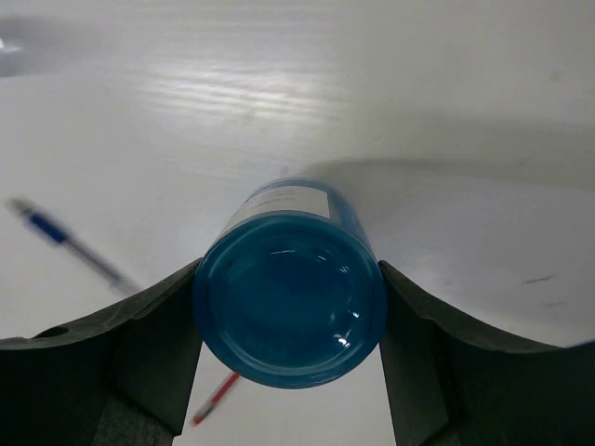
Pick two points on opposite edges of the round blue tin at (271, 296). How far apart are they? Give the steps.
Physical size: about 6.1 cm
Edges: (200, 332), (370, 247)
Size in the image = sqrt((370 - 200)^2 + (332 - 247)^2) = 190 px
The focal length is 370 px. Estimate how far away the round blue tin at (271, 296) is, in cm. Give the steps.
Depth = focal length * physical size / size in the image = 370 * 6.1 / 190 = 11.9 cm
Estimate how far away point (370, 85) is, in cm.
17.8
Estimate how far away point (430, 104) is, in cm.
17.4
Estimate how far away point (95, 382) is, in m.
0.066
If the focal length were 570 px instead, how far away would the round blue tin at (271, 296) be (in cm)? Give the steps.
Depth = focal length * physical size / size in the image = 570 * 6.1 / 190 = 18.3 cm
